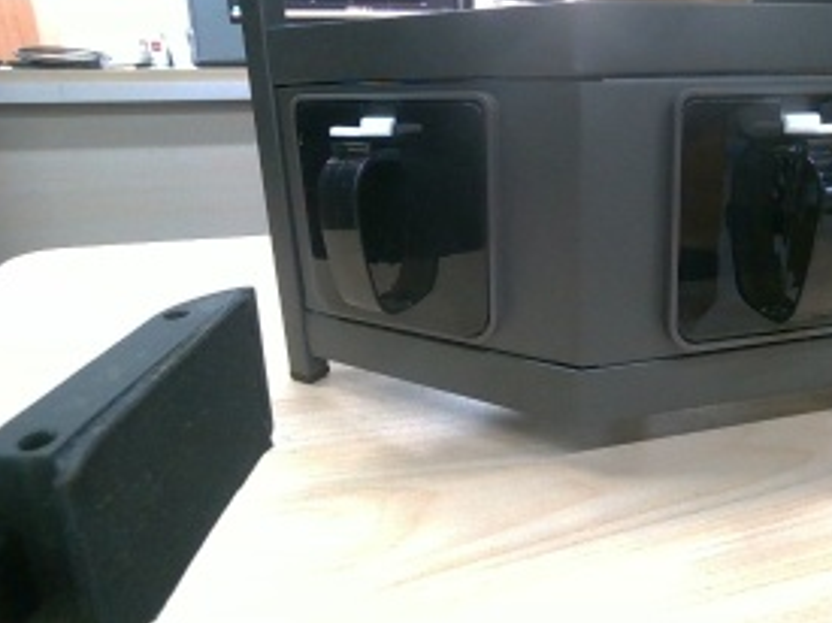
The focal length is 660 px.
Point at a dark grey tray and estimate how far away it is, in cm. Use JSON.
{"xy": [600, 252], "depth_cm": 19.8}
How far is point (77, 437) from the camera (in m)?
0.060
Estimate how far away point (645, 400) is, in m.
0.212
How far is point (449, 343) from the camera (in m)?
0.232
